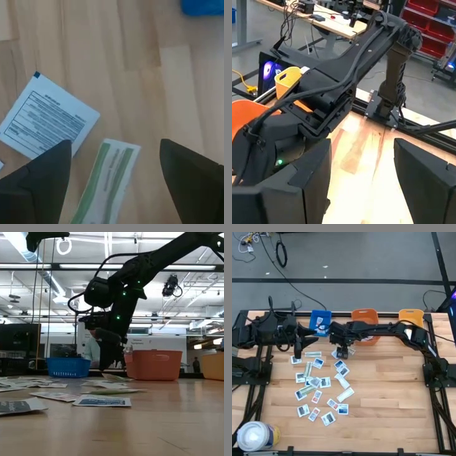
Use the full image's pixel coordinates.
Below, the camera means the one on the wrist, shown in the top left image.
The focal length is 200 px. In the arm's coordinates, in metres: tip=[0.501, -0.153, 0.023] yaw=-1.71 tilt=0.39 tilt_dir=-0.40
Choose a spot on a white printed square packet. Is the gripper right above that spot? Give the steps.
White printed square packet: pixel (48, 124)
Spot straight below the gripper: (109, 141)
Error right in the picture ≈ -0.041 m
Error up in the picture ≈ 0.011 m
Picture right, in the arm's axes = (cos(yaw), sin(yaw)) = (cos(-1.71), sin(-1.71)) = (-0.139, -0.990)
Picture up, in the arm's axes = (-sin(yaw), cos(yaw)) = (0.990, -0.139)
Move = error right · picture right + error up · picture up = -0.041 · (-0.139, -0.990) + 0.011 · (0.990, -0.139) = (0.017, 0.039) m
New position = tip + move = (0.501, -0.153) + (0.017, 0.039) = (0.518, -0.114) m
Length of the move = √(0.017² + 0.039²) = 0.043 m
Lined up (within 0.02 m)? 0.043 ≥ 0.02, so no
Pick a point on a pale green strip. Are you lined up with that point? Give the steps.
Pale green strip: pixel (106, 180)
Spot straight below the gripper: (109, 141)
Error right in the picture ≈ -0.002 m
Error up in the picture ≈ -0.027 m
Picture right, in the arm's axes = (cos(yaw), sin(yaw)) = (cos(-1.71), sin(-1.71)) = (-0.139, -0.990)
Picture up, in the arm's axes = (-sin(yaw), cos(yaw)) = (0.990, -0.139)
Move = error right · picture right + error up · picture up = -0.002 · (-0.139, -0.990) + (-0.027) · (0.990, -0.139) = (-0.026, 0.006) m
New position = tip + move = (0.501, -0.153) + (-0.026, 0.006) = (0.475, -0.147) m
Length of the move = √((-0.026)² + 0.006²) = 0.027 m
Lined up (within 0.02 m)? 0.027 ≥ 0.02, so no
